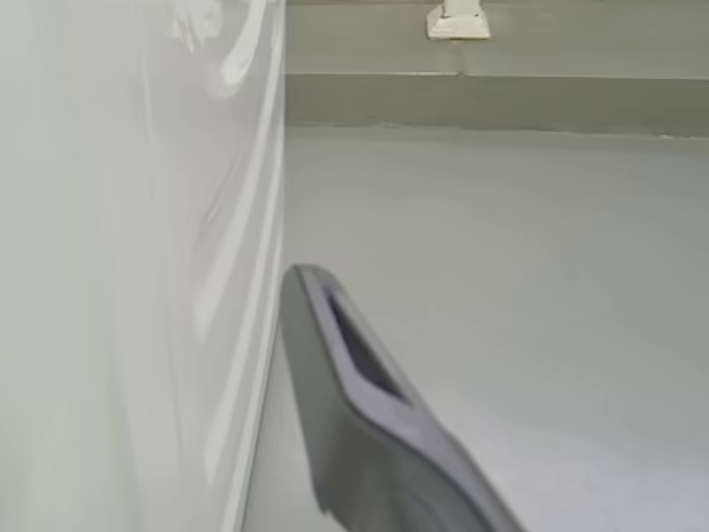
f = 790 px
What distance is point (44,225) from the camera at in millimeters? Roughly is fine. 174 millimetres.
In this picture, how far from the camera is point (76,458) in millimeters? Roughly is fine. Close to 228 millimetres.
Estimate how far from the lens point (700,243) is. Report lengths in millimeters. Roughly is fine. 825 millimetres from the camera.
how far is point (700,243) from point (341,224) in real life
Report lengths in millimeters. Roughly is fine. My estimate is 309 millimetres.
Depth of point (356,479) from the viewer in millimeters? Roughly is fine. 84 millimetres or so.
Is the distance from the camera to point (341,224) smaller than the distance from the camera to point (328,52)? yep
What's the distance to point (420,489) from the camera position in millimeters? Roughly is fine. 75 millimetres or so.
